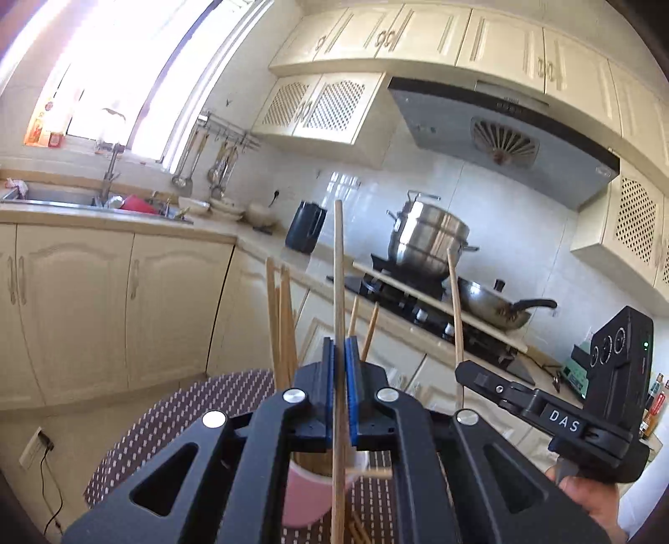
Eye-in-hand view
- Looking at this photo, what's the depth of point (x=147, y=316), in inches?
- 27.9 inches
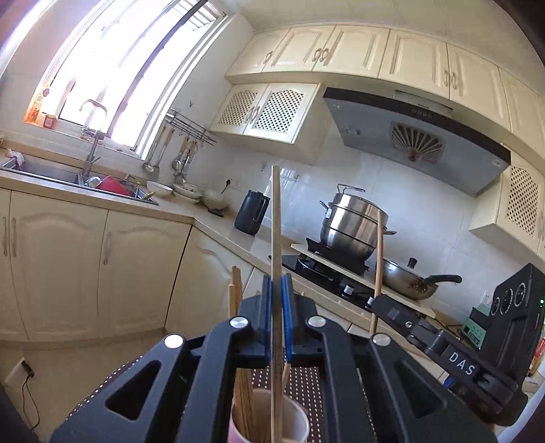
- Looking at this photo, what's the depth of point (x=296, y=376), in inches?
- 12.9 inches
